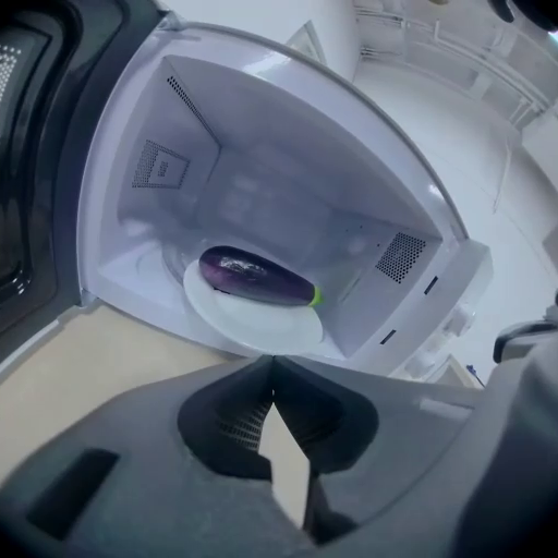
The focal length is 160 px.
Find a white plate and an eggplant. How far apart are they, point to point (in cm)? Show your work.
White plate: at (234, 326), depth ≈ 13.4 cm
Eggplant: at (254, 276), depth ≈ 14.5 cm
Gap in the image plane ≈ 4.5 cm
Depth gap = 14.5 − 13.4 = 1.1 cm
Straight-line distance = √(gap in the image plane² + depth gap²) = √(4.5² + 1.1²) = 4.6 cm
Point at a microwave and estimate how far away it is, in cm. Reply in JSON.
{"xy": [250, 165], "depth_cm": 29.0}
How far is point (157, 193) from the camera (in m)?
0.195
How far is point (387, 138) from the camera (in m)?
0.080
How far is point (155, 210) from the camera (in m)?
0.198
